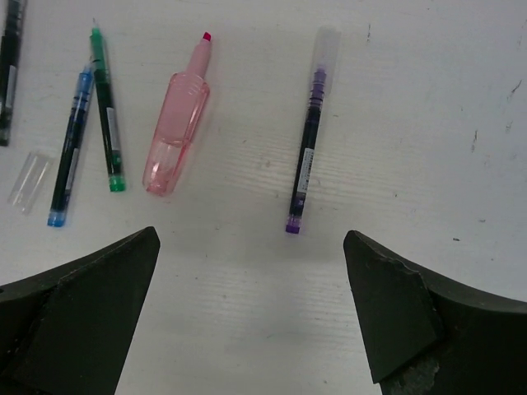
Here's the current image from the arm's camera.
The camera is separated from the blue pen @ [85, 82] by 22.3 cm.
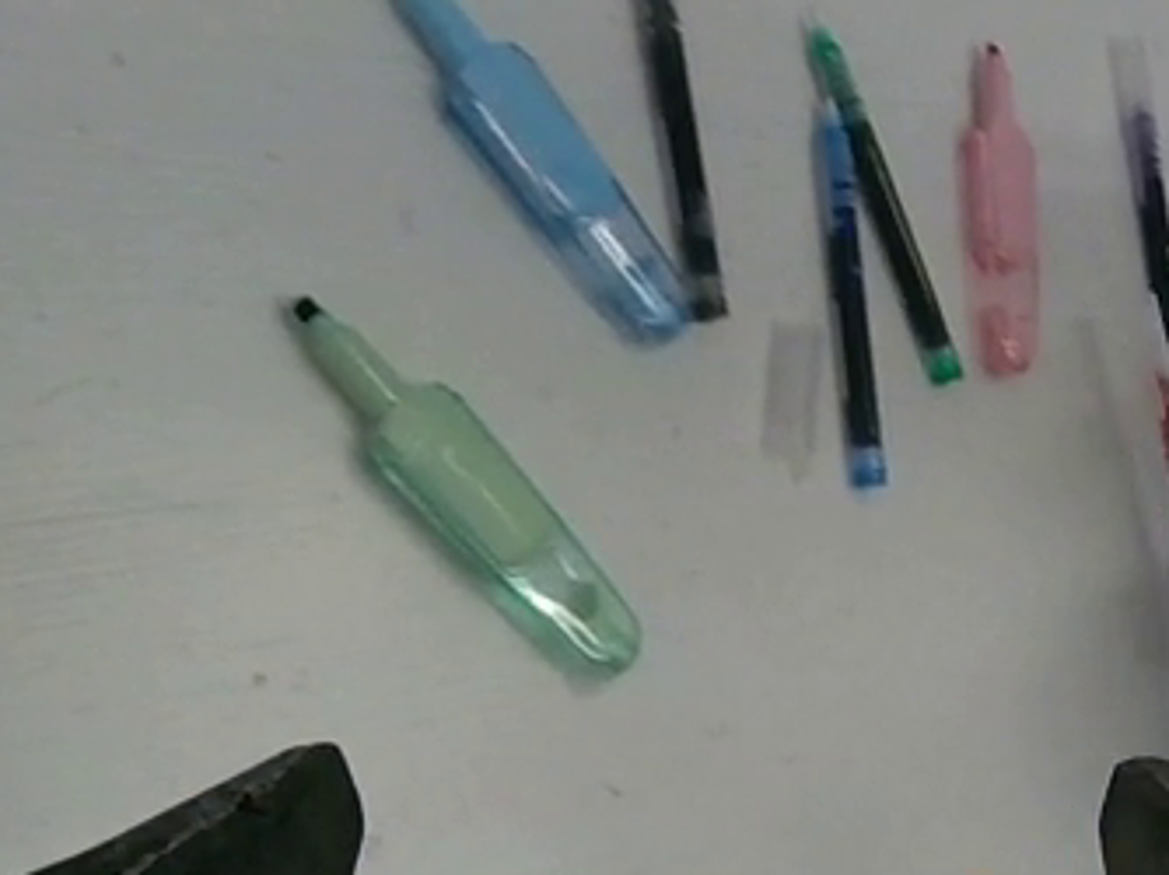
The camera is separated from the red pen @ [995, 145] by 45.9 cm.
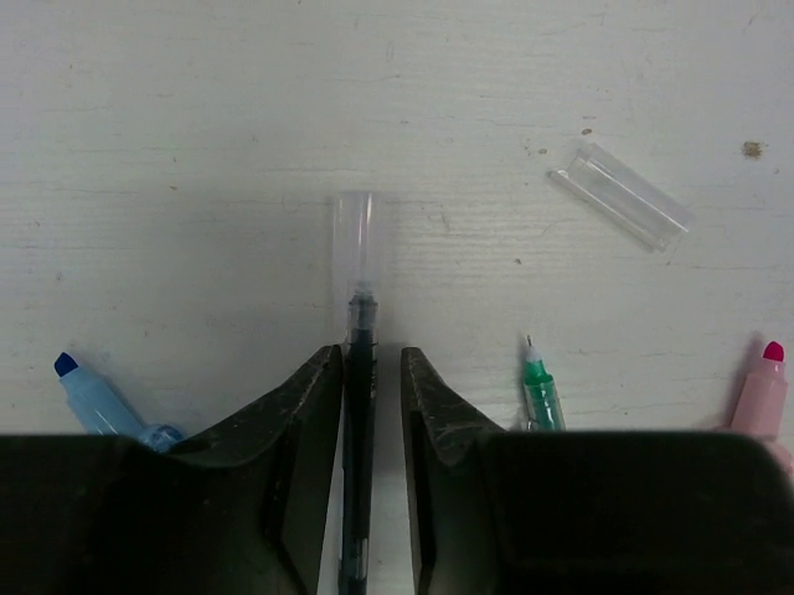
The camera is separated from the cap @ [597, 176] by 15.2 cm.
